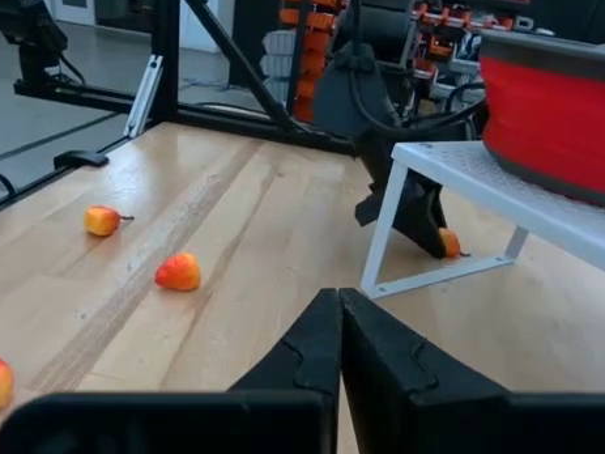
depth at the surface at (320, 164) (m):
0.67
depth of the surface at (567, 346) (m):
0.35
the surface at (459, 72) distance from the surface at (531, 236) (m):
1.94
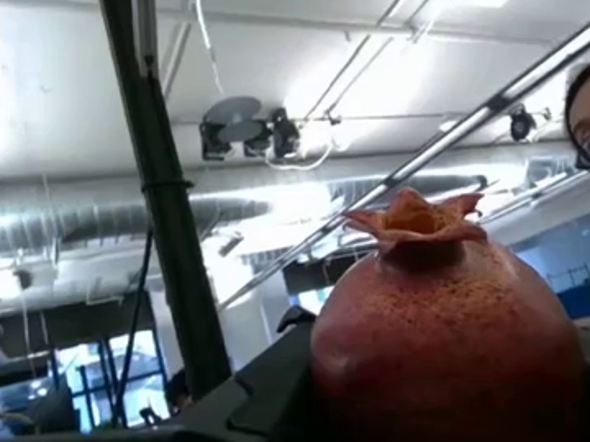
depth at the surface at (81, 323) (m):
5.05
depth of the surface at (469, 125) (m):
3.41
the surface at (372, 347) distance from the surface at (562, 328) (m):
0.03
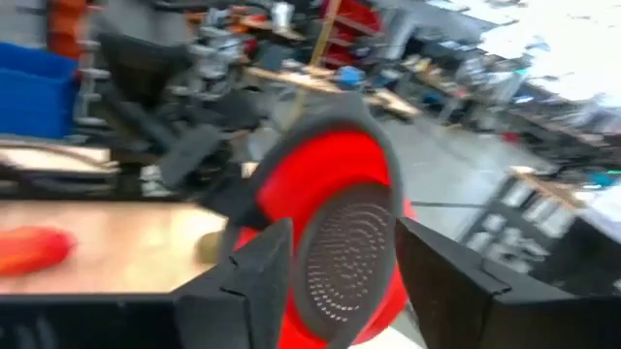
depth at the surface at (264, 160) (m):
0.29
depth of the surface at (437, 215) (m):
3.12
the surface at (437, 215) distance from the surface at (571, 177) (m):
1.12
